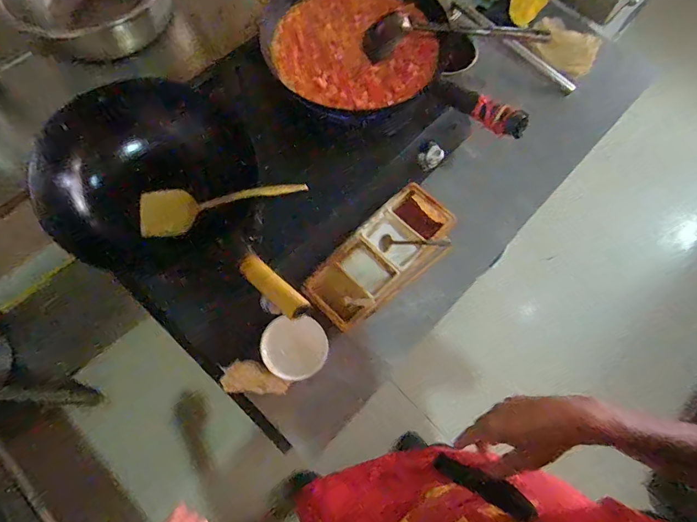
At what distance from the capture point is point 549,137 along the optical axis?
1.10m

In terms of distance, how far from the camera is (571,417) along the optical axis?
1.451ft

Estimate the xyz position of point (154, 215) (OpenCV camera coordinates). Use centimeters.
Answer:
(-31.9, -7.6, 69.1)

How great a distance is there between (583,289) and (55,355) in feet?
4.79

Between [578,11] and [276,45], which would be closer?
[276,45]

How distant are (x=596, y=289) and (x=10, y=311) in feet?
4.64

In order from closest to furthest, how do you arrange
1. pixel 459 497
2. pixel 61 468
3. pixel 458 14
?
pixel 459 497 < pixel 458 14 < pixel 61 468

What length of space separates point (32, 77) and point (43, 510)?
0.88 metres

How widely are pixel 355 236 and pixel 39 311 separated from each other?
990mm

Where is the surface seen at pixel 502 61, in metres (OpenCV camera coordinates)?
(0.379, -0.492, 1.032)

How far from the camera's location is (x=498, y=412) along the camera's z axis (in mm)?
490

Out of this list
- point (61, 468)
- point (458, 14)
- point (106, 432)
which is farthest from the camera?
point (106, 432)

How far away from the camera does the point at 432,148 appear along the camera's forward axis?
2.712 feet

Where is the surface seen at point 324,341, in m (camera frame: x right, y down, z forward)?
(-0.042, 0.144, 0.746)

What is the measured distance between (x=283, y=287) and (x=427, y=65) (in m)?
0.47

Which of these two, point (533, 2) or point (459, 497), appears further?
point (533, 2)

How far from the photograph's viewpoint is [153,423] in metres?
1.51

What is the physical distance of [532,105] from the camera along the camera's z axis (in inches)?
42.15

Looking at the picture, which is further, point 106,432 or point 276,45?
point 106,432

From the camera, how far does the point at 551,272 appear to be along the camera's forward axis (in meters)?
0.90

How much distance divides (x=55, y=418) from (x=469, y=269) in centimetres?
126.6

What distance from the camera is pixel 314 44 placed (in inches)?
30.51

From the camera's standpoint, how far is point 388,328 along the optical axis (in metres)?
0.80
